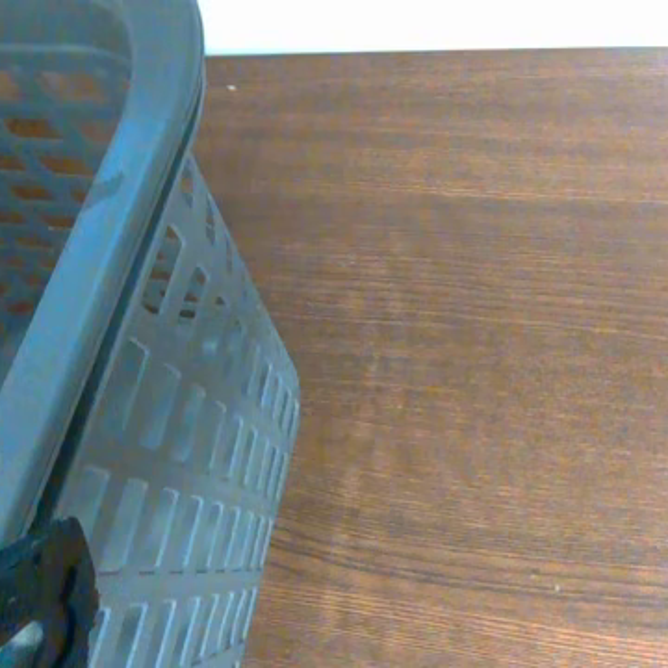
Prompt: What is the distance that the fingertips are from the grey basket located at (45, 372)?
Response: 0.077m

